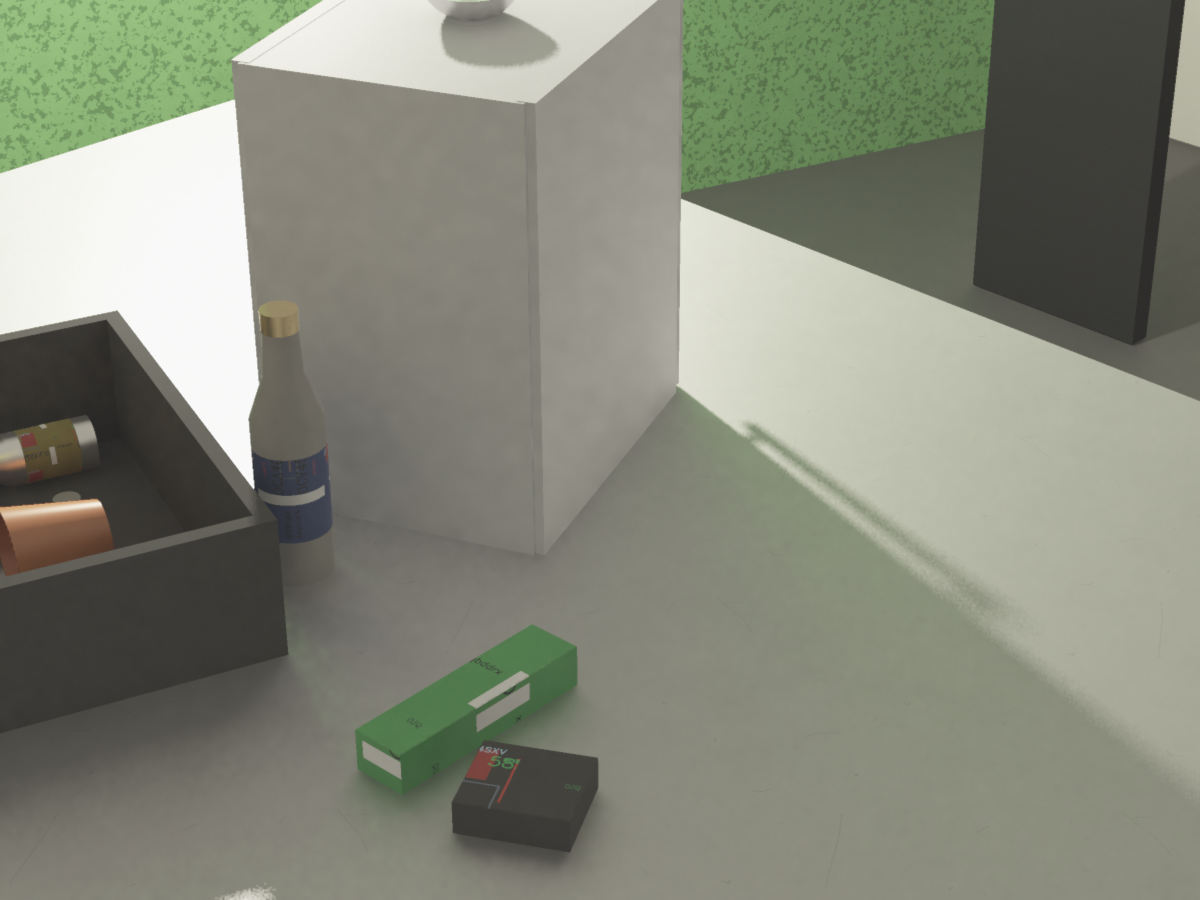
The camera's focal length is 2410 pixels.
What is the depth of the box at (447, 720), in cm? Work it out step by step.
Physical size ≈ 18.7 cm
Edge pixels: (363, 771), (574, 645)
Apparent size = √((574 - 363)² + (771 - 645)²) = 246 px
Depth = focal length × physical size / apparent size = 2410 × 18.7 / 246 = 183.2 cm
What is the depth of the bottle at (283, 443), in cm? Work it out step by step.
Physical size ≈ 5.9 cm
Edge pixels: (250, 446), (326, 440)
Apparent size = √((326 - 250)² + (446 - 440)²) = 76 px
Depth = focal length × physical size / apparent size = 2410 × 5.9 / 76 = 187.1 cm
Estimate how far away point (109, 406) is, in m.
2.115
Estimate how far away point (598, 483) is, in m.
2.056
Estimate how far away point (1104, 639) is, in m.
1.852
